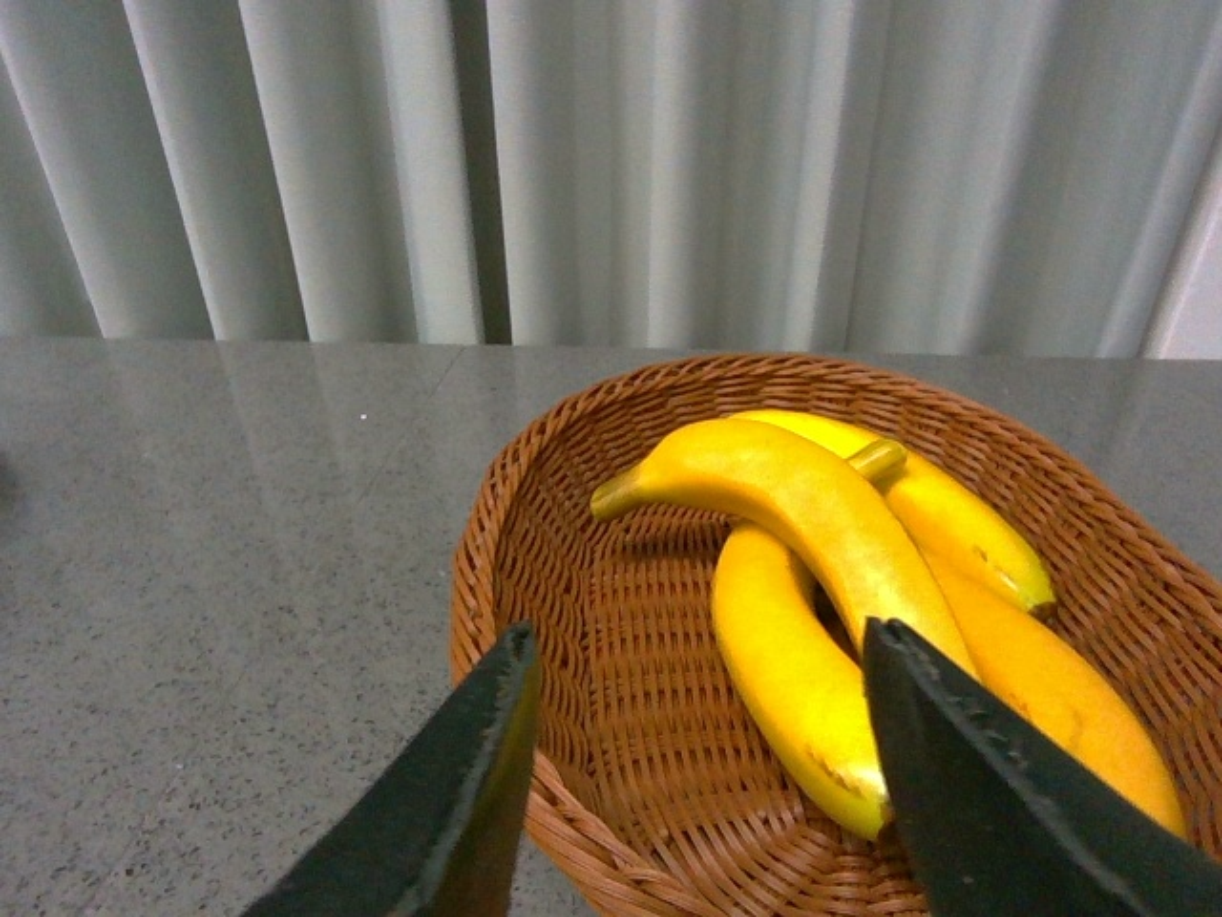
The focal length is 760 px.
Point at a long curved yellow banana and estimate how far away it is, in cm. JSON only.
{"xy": [795, 679], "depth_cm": 23.6}
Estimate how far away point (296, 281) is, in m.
0.657
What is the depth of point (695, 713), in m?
0.281
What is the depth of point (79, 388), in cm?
56.1
